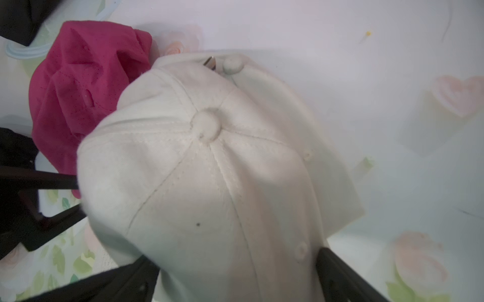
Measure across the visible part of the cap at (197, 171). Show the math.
Physical size ≈ 13.2 cm
Opposite edges: (114, 112), (316, 255)
Size in pixels = √((316 - 114)² + (255 - 112)²) = 247 px
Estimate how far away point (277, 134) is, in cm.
9.0
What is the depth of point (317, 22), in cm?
16.6
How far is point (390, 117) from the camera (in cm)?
14.4
